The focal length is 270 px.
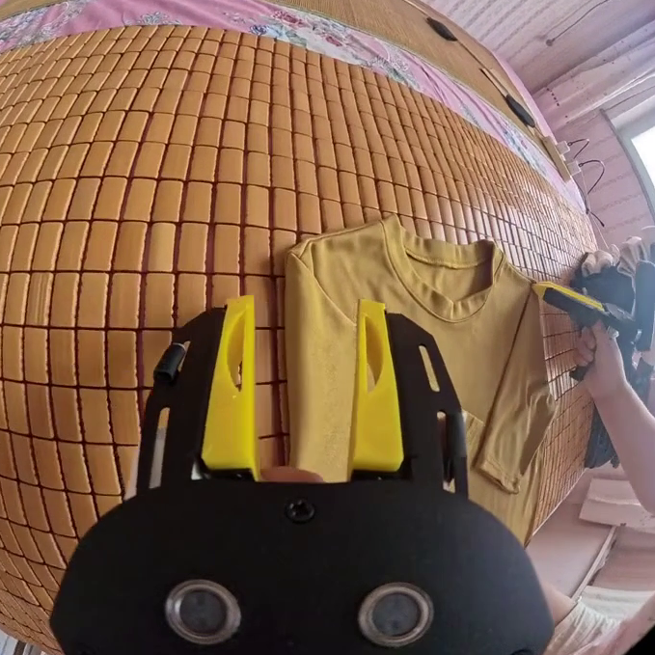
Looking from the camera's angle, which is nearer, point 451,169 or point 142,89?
point 142,89

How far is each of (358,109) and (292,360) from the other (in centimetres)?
35.3

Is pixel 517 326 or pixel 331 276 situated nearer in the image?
pixel 331 276

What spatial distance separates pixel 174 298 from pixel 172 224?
0.206 ft

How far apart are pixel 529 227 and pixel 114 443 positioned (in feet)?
2.424

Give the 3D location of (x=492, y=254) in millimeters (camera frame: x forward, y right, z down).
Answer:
(361, 252, -104)

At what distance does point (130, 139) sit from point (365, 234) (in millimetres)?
257

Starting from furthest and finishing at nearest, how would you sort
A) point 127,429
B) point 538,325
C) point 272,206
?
1. point 538,325
2. point 272,206
3. point 127,429

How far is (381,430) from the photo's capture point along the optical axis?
72mm

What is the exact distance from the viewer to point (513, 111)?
65.7 cm

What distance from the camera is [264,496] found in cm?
5.1

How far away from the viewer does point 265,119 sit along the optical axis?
238mm

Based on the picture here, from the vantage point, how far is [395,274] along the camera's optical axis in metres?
0.281

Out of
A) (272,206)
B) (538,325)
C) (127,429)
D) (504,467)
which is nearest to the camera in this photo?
(127,429)

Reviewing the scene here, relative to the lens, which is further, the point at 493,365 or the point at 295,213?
the point at 493,365

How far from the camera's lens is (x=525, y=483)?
0.367 meters

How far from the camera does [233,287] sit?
0.677 feet

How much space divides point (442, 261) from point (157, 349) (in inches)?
12.46

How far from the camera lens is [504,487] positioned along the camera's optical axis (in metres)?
0.337

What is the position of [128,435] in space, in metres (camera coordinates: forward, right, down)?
(0.161, -0.144, 0.084)

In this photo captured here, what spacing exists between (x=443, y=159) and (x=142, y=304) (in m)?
0.455

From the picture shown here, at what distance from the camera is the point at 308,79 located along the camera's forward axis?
0.276 metres

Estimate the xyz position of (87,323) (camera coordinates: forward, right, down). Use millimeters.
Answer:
(154, -178, 2)
